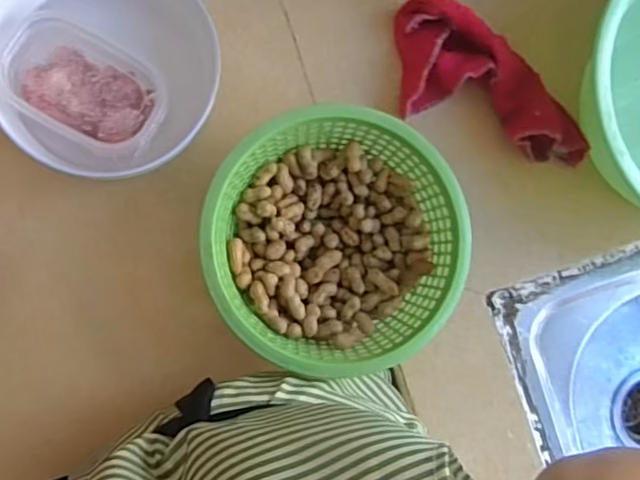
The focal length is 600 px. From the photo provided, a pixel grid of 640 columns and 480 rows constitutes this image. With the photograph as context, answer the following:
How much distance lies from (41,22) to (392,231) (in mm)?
311

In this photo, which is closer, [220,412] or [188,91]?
[220,412]

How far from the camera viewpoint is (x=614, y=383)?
2.400 feet

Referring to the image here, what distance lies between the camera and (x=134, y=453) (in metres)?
0.331

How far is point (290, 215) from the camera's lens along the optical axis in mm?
485

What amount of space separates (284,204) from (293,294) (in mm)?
75

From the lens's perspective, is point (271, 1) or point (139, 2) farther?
point (271, 1)

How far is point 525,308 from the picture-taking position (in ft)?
1.822

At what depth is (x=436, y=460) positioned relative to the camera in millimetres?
272

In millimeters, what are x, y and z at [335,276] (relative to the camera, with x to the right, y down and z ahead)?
(13, 31, 504)

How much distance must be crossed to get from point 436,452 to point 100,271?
338mm

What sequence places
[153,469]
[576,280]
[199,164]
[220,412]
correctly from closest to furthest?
[153,469] < [220,412] < [199,164] < [576,280]

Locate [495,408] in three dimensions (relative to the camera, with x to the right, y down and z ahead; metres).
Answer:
(0.159, 0.154, 0.548)

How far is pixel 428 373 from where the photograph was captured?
539 mm

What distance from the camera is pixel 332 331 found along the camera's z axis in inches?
18.67

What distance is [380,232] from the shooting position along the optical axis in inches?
19.69

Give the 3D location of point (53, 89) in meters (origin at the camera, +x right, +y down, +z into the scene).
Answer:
(-0.202, -0.114, 0.449)

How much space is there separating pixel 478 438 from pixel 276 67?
0.380 m

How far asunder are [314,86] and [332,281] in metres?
0.175

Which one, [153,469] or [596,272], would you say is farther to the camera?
[596,272]

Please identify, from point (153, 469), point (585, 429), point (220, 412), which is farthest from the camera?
point (585, 429)

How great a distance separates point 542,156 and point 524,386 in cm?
20.9

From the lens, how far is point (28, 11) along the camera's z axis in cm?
42.8
